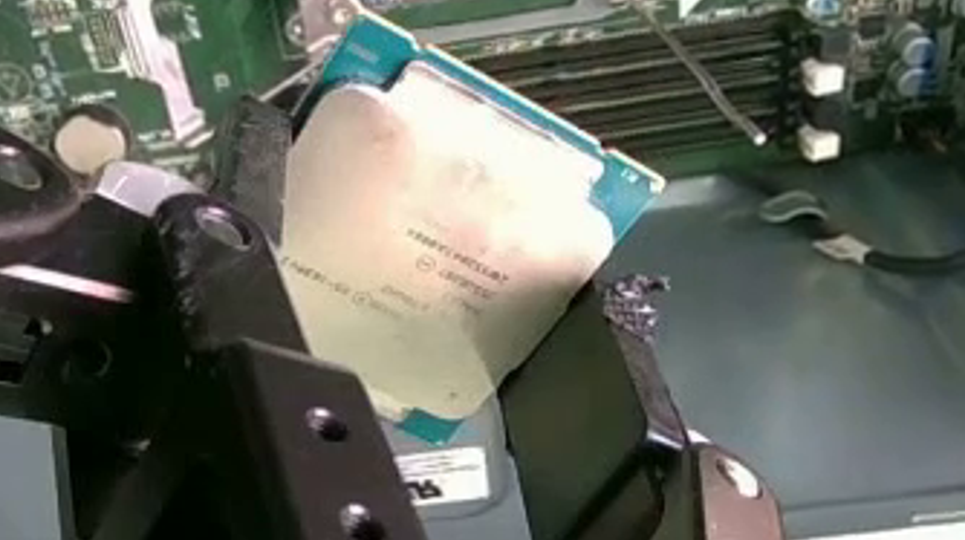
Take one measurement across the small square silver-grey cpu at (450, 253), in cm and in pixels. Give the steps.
Real span ≈ 4.2 cm
Endpoints: (289, 157), (557, 317)
Span in the image = sqrt((557 - 289)^2 + (317 - 157)^2) = 312 px
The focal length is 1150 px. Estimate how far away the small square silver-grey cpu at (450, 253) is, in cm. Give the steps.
Distance = focal length * real span / span in the image = 1150 * 4.2 / 312 = 15.5 cm
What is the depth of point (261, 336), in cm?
9.9
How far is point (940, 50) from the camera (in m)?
0.309
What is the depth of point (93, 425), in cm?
11.0
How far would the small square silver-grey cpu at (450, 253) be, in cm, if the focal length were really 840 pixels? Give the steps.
Distance = focal length * real span / span in the image = 840 * 4.2 / 312 = 11.3 cm
